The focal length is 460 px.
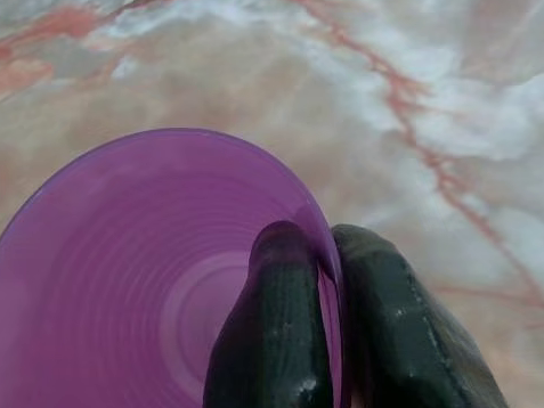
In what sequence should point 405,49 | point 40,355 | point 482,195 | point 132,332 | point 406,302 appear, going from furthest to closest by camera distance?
point 405,49 → point 482,195 → point 132,332 → point 40,355 → point 406,302

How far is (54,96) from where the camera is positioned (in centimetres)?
29.5

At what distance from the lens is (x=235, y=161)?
0.354 feet

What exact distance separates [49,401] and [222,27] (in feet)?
0.856

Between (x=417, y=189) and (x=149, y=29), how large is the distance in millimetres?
225

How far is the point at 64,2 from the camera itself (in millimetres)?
373

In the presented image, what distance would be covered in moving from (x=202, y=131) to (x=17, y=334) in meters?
0.061

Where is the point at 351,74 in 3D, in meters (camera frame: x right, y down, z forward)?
(0.044, -0.072, 0.254)

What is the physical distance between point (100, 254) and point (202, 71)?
184 mm

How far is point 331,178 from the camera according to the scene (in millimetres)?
213

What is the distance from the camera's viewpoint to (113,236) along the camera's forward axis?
0.123 meters

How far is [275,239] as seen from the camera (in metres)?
0.084

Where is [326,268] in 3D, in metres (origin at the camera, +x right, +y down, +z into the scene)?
(0.010, 0.012, 0.083)

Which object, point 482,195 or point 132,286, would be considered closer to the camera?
point 132,286

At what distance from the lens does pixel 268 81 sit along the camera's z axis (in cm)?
26.3

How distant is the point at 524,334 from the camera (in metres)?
0.158

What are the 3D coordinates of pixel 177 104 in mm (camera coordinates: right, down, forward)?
(-55, -58, 266)

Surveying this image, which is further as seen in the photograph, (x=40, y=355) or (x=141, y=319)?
(x=141, y=319)

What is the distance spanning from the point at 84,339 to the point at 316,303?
0.255 feet

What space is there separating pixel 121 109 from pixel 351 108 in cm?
13.5

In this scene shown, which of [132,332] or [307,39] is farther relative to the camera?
[307,39]

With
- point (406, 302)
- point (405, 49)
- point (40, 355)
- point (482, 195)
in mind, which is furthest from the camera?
point (405, 49)

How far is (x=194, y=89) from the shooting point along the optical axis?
0.271 m
